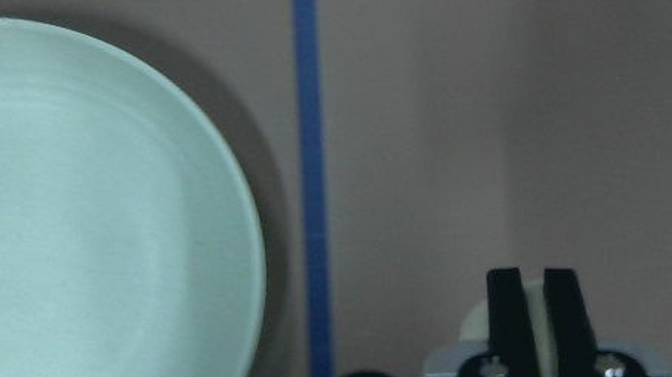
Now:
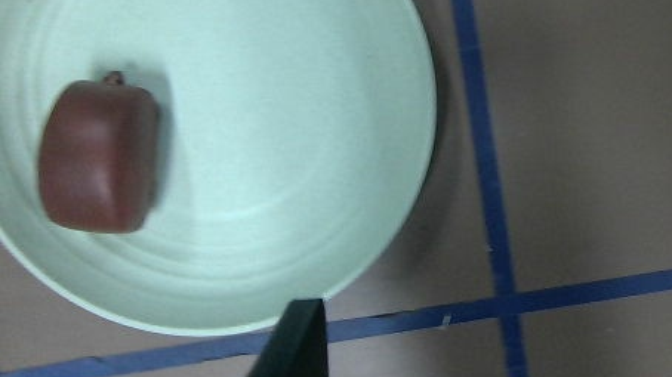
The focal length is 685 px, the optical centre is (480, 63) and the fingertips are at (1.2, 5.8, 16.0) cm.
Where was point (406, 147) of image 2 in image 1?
[224, 351]
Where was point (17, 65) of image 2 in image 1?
out of view
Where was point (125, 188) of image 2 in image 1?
out of view
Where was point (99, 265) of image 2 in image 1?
out of view
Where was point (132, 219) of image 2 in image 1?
out of view
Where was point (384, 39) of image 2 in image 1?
[216, 224]
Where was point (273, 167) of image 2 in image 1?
[67, 368]
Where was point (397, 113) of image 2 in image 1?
[220, 310]
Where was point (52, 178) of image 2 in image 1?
out of view
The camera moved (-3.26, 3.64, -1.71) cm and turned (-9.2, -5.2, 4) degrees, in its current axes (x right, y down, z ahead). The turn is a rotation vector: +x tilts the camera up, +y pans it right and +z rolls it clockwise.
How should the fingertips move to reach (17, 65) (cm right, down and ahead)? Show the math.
Same point in image 1: out of view, so can't triangulate
Depth ≈ 29.5 cm
Right of the camera = (x - centre x) · depth / focal length = (17 - 480) · 29.5 / 685 = -19.9 cm
Down from the camera = (y - centre y) · depth / focal length = (65 - 63) · 29.5 / 685 = 0.1 cm
Offset = (right, down, depth) - fingertips = (-19.9, 0.1, 29.5) - (1.2, 5.8, 16.0) = (-21.1, -5.7, 13.5) cm
Between the fingers? no
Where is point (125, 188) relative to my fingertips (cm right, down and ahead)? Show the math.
Same point in image 1: out of view, so can't triangulate
Depth ≈ 27.2 cm
Right of the camera = (x - centre x) · depth / focal length = (125 - 480) · 27.2 / 685 = -14.1 cm
Down from the camera = (y - centre y) · depth / focal length = (188 - 63) · 27.2 / 685 = 5.0 cm
Offset = (right, down, depth) - fingertips = (-14.1, 5.0, 27.2) - (1.2, 5.8, 16.0) = (-15.3, -0.8, 11.2) cm
Between the fingers? no
